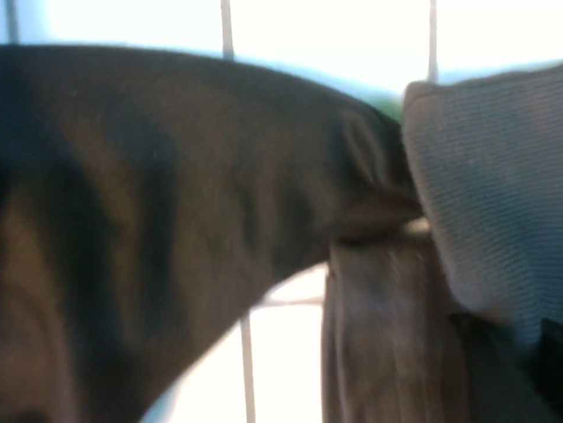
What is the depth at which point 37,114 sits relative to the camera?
120mm

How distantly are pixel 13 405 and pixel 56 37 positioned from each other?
83 millimetres

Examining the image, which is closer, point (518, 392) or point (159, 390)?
point (518, 392)

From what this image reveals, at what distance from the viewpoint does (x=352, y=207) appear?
0.393 feet

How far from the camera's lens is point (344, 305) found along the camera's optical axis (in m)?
0.123

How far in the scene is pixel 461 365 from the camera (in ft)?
0.330

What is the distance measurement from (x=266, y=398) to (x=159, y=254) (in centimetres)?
4.3

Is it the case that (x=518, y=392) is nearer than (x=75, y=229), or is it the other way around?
(x=518, y=392)

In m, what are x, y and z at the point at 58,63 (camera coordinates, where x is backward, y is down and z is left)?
(-0.119, -0.032, 0.048)

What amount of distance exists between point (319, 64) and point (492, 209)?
0.049m

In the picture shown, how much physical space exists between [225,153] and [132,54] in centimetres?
2.9

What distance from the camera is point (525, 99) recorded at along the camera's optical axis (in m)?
0.118

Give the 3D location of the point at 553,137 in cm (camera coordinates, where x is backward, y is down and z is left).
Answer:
(-11.8, -1.7, -6.2)

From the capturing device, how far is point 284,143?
0.121 m

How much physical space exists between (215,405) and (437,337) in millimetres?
55

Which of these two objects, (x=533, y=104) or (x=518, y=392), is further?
(x=533, y=104)

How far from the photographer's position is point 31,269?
12.2 centimetres

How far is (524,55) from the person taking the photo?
121 mm

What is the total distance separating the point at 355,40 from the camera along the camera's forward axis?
11.9 centimetres

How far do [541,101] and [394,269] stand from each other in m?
0.050

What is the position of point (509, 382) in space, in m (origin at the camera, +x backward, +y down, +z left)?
(-0.085, 0.028, -0.037)
